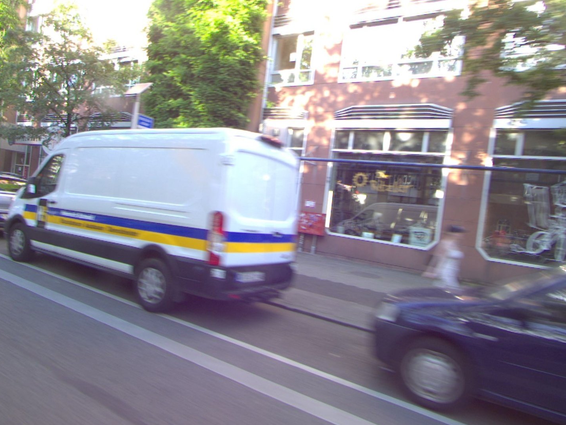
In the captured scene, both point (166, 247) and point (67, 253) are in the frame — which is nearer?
point (166, 247)

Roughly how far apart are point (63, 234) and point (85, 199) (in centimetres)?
77

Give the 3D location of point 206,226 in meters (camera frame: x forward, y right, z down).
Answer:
(4.75, -0.93, 0.17)

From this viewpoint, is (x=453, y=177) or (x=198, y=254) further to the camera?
(x=453, y=177)

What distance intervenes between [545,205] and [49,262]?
12.1 metres

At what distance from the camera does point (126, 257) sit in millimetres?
5452

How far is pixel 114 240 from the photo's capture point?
5.62m

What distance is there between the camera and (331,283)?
8.90m

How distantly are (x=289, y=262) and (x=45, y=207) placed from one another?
174 inches

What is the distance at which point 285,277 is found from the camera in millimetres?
5745

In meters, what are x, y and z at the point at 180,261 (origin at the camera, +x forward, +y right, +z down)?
(4.82, -1.28, 0.59)

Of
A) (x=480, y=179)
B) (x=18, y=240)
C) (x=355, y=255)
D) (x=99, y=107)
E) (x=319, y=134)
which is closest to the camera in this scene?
(x=18, y=240)

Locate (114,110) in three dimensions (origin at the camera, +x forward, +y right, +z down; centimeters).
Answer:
(2053, -895, -516)

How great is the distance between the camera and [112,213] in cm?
566

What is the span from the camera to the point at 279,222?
5.67 m

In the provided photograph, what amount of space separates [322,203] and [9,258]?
31.0 feet

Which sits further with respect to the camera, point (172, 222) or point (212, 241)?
point (172, 222)

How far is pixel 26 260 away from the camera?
6985 mm

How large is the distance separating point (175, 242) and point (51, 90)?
15.8m

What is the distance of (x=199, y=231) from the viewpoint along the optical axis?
4786 millimetres

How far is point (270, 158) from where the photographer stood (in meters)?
5.39

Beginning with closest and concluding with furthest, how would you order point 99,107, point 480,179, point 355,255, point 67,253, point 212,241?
point 212,241, point 67,253, point 480,179, point 355,255, point 99,107

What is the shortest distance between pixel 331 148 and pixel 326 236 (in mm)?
3006
